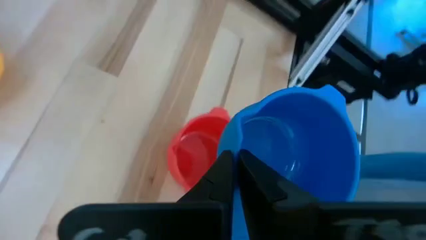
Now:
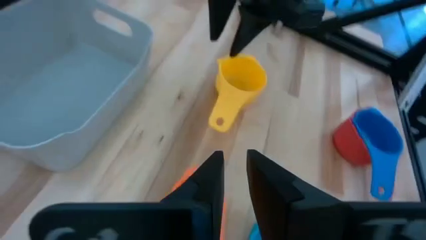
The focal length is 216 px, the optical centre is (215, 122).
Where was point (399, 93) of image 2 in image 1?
[297, 62]
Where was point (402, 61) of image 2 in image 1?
[312, 15]
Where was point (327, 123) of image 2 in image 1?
[160, 120]
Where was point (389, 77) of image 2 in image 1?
[293, 36]
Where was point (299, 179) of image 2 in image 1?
on the gripper
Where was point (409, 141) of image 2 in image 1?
hidden
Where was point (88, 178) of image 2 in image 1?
out of view
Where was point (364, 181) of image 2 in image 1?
hidden
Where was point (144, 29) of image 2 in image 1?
out of view
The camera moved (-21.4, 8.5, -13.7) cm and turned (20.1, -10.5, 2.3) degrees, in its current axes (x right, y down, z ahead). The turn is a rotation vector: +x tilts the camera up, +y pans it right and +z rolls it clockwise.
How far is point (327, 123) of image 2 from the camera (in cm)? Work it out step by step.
Match in image 1: (160, 120)
Lens distortion: small
Without the rotation = (160, 120) rotated by (-20.1, 10.5, -2.3) degrees = (201, 199)
Shift in x = 201 - 327 = -126 px
Pixels from centre = 201 - 215 = -14 px
Depth = (focal length * move right - pixels from centre * move ahead) / shift = (216 * (-21.4) - (-14) * (-13.7)) / (-126) = (-4622.4 - 191.8) / (-126) = -4814.2 / (-126) = 38.2 cm
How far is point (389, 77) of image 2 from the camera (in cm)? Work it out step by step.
Match in image 1: (293, 36)
Lens distortion: small
Without the rotation = (293, 36) rotated by (-20.1, 10.5, -2.3) degrees = (331, 109)
Shift in x = 331 - 389 = -58 px
Pixels from centre = 331 - 215 = 116 px
Depth = (focal length * move right - pixels from centre * move ahead) / shift = (216 * (-21.4) - 116 * (-13.7)) / (-58) = (-4622.4 - (-1589.2)) / (-58) = -3033.2 / (-58) = 52.3 cm
